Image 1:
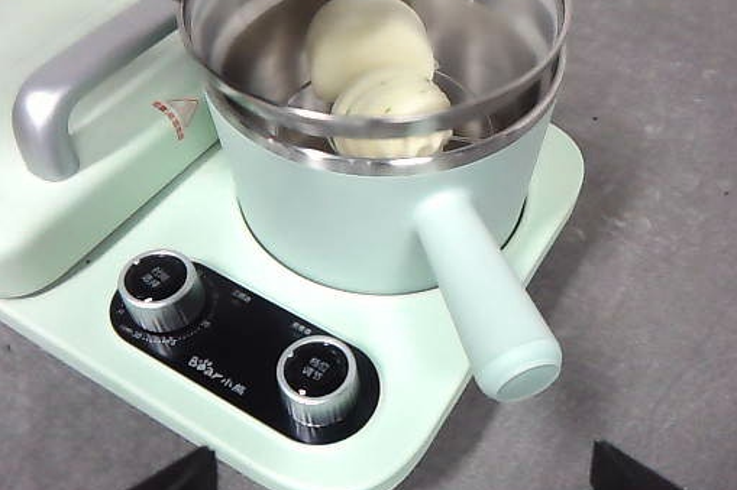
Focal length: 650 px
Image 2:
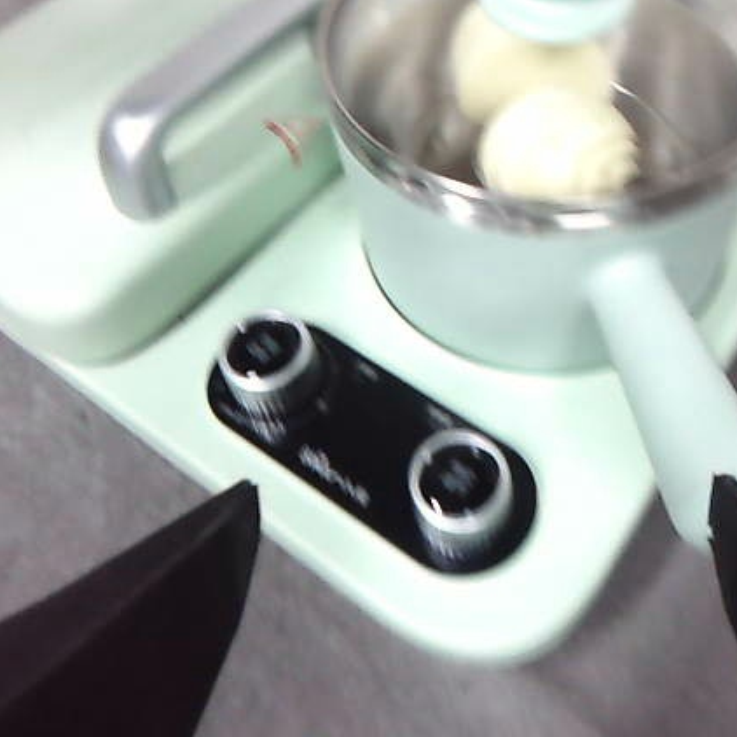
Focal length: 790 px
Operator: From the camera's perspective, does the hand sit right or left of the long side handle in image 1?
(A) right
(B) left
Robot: (A)
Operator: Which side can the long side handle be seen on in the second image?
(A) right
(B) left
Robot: (A)
